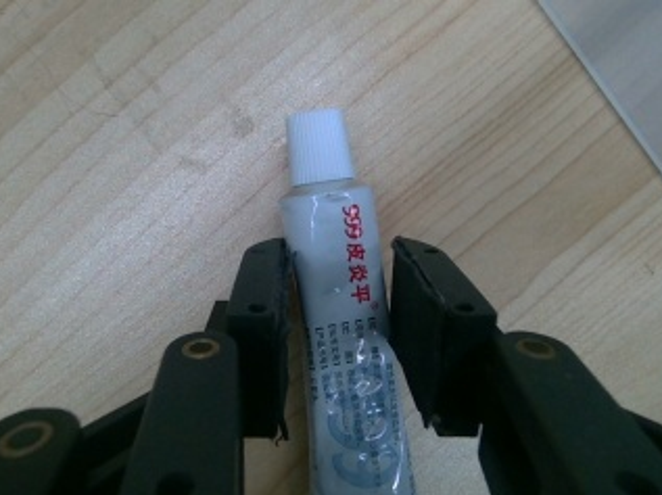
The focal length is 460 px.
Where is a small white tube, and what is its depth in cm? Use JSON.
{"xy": [341, 303], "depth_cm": 8.8}
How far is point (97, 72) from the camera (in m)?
0.12
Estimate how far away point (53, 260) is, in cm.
11.7
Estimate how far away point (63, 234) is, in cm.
11.7
